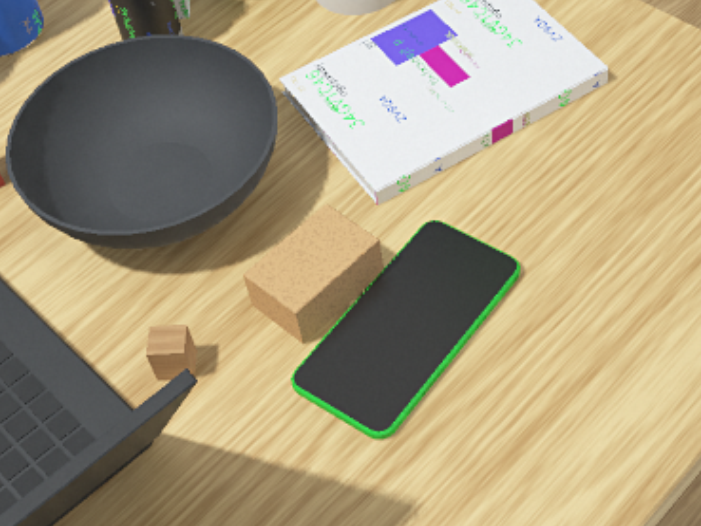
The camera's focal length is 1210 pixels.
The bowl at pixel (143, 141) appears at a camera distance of 36 inches.
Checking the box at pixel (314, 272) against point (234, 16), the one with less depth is the box at pixel (314, 272).
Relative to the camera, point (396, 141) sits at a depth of 34 inches.
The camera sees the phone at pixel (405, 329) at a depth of 30 inches.
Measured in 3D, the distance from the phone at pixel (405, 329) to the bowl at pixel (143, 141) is 10 inches.
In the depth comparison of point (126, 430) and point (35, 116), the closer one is point (126, 430).
